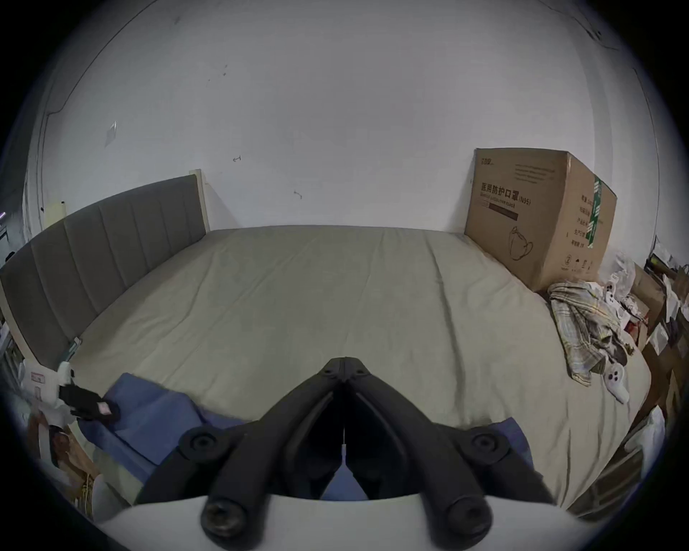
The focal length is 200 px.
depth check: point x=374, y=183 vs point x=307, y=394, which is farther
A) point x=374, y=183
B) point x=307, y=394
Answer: A)
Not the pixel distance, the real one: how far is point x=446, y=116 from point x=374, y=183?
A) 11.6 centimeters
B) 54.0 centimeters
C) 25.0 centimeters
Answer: B)
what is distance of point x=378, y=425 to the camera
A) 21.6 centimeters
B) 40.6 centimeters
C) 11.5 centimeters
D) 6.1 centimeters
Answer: D)
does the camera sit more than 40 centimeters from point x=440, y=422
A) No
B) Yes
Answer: A)
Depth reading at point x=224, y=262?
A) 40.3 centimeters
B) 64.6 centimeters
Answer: B)
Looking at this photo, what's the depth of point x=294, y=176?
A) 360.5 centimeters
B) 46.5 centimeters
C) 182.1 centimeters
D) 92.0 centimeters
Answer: D)
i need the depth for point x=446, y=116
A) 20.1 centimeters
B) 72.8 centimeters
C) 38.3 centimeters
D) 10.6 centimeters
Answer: B)
